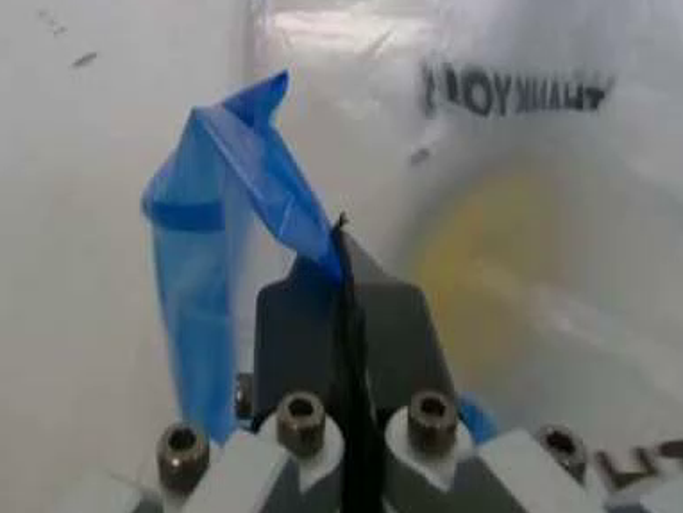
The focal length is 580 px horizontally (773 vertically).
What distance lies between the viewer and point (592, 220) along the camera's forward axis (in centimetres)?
41.6

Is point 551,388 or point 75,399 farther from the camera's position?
point 551,388

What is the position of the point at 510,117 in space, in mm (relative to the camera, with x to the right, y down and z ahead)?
(92, -58, 333)

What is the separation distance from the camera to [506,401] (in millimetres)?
407

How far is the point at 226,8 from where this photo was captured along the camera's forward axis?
30.0 cm

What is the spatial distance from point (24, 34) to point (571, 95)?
30.9 cm

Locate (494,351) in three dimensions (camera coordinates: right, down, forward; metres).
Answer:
(0.097, 0.046, 0.384)

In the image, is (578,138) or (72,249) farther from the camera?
(578,138)

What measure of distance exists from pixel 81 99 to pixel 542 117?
0.853 feet

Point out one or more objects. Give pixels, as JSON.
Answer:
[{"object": "blue handle", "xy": [220, 201]}]

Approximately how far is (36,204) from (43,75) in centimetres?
5.3

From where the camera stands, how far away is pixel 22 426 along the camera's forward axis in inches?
13.13

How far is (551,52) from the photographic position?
345mm

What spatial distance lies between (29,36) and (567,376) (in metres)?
0.40

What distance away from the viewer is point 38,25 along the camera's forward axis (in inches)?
10.48

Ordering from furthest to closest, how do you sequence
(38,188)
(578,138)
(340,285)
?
(578,138), (38,188), (340,285)

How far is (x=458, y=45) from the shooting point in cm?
30.8

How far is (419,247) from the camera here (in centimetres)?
32.5
